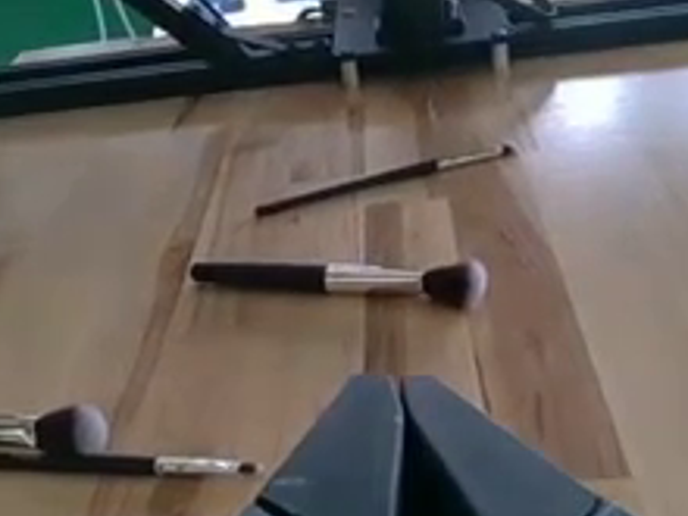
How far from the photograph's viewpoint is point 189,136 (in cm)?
67.9

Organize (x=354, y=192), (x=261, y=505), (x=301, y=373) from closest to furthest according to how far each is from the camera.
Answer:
(x=261, y=505), (x=301, y=373), (x=354, y=192)

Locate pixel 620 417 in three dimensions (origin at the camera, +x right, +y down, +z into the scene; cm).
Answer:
(9.9, 5.7, 37.0)

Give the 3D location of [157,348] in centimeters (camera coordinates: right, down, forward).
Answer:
(-8.2, 3.9, 44.5)

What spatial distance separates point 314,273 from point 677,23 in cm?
40.4

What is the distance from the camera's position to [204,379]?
0.421 meters

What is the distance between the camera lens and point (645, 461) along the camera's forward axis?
348 millimetres

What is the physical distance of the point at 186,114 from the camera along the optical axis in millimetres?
718

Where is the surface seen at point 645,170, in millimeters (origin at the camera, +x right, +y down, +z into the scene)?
(160, -47, 547)

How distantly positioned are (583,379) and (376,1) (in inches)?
17.20

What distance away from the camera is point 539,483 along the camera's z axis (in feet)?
0.262

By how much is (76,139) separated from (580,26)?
0.365m

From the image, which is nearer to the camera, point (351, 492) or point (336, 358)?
point (351, 492)

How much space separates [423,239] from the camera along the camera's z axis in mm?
506

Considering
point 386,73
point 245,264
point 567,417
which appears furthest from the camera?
point 386,73

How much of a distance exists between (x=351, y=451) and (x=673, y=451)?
0.293 metres

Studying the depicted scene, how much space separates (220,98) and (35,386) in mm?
354

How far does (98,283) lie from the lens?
1.656 ft

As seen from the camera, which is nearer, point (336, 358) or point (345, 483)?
point (345, 483)

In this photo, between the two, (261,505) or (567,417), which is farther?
(567,417)

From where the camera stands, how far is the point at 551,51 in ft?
2.422

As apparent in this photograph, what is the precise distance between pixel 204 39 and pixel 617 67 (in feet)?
0.961

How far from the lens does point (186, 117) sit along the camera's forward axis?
71.1 centimetres
